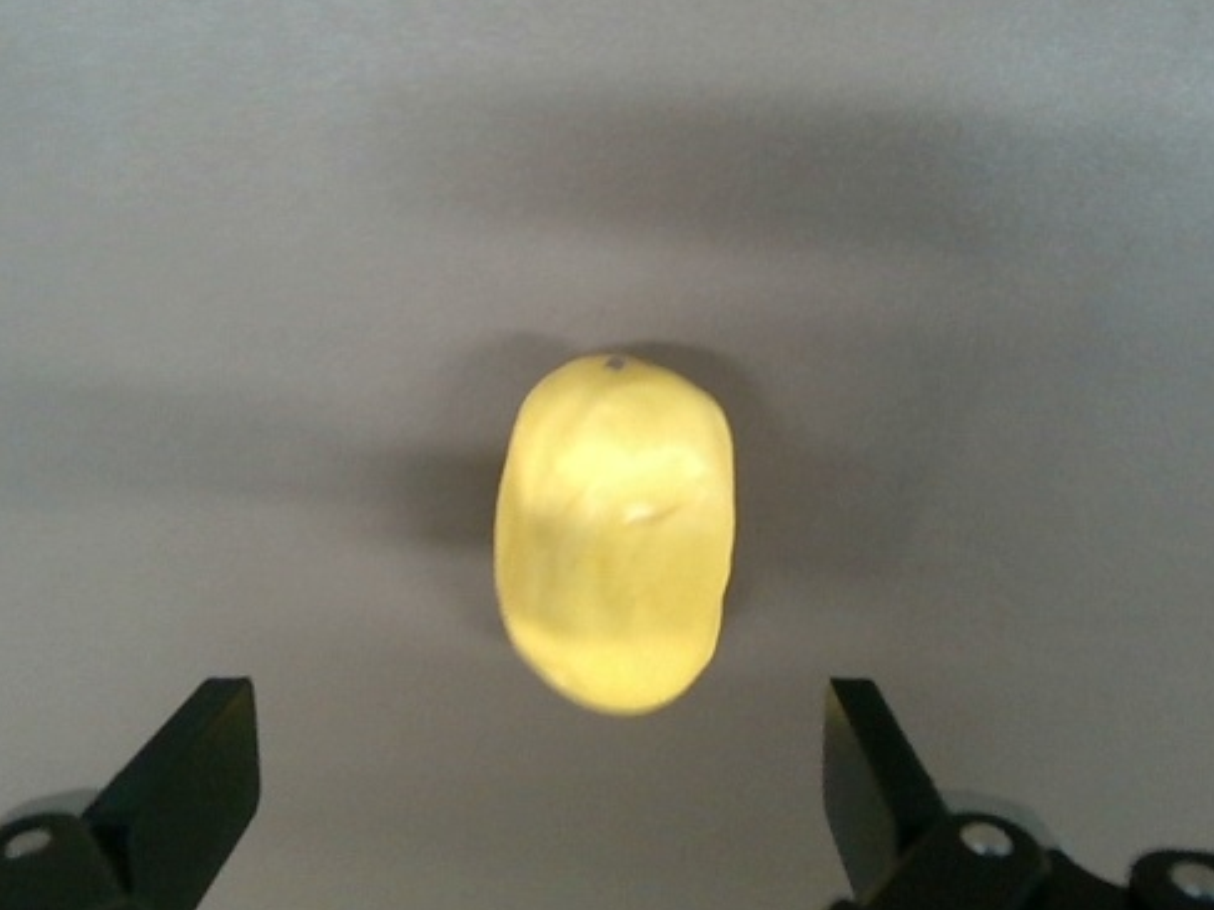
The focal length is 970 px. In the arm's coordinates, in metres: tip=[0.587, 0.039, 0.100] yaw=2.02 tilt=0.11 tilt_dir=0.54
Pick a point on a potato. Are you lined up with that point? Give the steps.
Potato: at (614, 529)
Where the gripper would land: (554, 608)
Offset right in the image ≈ 0.013 m
Offset up in the image ≈ 0.019 m
Image right, in the arm's axes = (cos(yaw), sin(yaw)) = (cos(2.02), sin(2.02)) = (-0.434, 0.901)
Image up, in the arm's axes = (-sin(yaw), cos(yaw)) = (-0.901, -0.434)
Move = offset right · image right + offset up · image up = 0.013 · (-0.434, 0.901) + 0.019 · (-0.901, -0.434) = (-0.023, 0.003) m
New position = tip + move = (0.587, 0.039) + (-0.023, 0.003) = (0.564, 0.042) m
Length of the move = √((-0.023)² + 0.003²) = 0.023 m
Lined up (within 0.02 m)? 0.023 ≥ 0.02, so no
